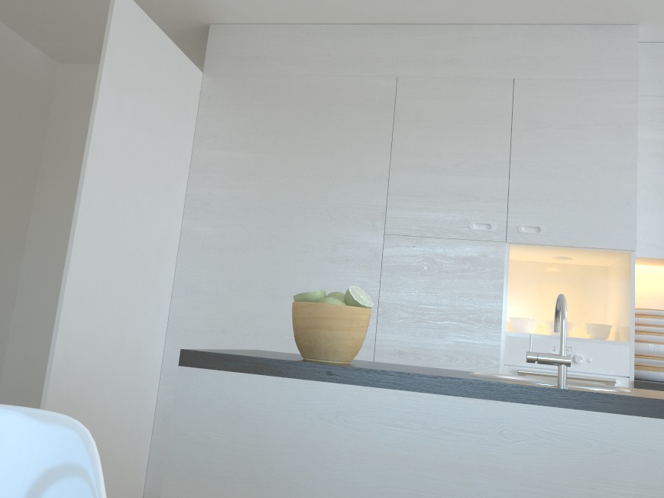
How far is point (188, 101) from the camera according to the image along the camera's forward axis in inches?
142

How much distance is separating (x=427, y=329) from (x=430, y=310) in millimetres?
94

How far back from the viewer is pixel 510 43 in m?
3.44

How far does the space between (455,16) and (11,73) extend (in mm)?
2766

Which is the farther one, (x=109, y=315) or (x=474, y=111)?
(x=474, y=111)

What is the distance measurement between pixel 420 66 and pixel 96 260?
6.20 ft

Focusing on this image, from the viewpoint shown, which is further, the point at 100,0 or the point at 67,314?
the point at 100,0

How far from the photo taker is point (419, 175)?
3437 millimetres

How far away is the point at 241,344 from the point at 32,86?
2358 millimetres

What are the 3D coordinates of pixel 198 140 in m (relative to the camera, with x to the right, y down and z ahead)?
(-0.74, -0.60, 3.71)

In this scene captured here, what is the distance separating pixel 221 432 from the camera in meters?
1.60

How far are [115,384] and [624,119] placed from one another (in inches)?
107

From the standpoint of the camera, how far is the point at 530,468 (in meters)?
1.46

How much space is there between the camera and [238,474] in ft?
5.18

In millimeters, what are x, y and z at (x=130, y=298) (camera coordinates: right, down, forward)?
(-936, 227, 3173)

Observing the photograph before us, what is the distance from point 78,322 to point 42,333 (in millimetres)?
1828

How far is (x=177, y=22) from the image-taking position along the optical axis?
383 centimetres

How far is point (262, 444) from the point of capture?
5.18ft

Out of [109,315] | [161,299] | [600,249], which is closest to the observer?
[109,315]

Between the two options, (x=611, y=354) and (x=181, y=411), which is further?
(x=611, y=354)

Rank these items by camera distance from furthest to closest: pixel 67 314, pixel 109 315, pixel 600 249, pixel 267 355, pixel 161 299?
pixel 161 299
pixel 600 249
pixel 109 315
pixel 67 314
pixel 267 355

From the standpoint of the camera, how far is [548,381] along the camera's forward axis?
1.97 metres

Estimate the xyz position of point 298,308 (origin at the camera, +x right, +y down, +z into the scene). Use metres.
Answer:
(-0.08, 0.15, 1.70)
